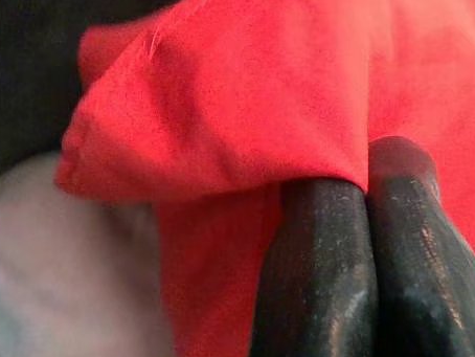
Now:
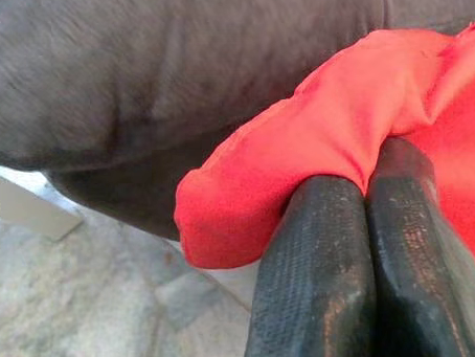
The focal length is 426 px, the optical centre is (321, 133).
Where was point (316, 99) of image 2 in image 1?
moved
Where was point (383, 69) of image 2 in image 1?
moved
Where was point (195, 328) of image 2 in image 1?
out of view
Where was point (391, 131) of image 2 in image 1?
moved
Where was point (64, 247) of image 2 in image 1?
out of view
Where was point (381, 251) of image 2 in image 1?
on the gripper
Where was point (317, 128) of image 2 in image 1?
moved
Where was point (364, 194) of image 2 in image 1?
on the gripper
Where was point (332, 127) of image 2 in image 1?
moved
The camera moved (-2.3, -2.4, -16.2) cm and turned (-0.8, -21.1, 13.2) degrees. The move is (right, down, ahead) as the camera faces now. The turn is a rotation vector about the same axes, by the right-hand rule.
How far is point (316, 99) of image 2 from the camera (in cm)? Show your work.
Match in image 1: it moved, so can't triangulate
Depth ≈ 8.5 cm
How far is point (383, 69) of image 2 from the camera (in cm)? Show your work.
Match in image 1: it moved, so can't triangulate
Depth ≈ 9.1 cm
